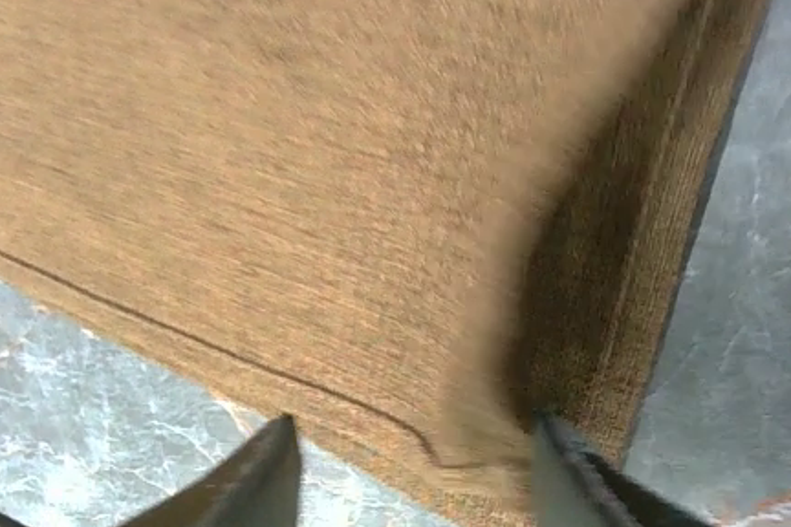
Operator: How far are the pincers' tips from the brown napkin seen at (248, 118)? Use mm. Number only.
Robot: 95
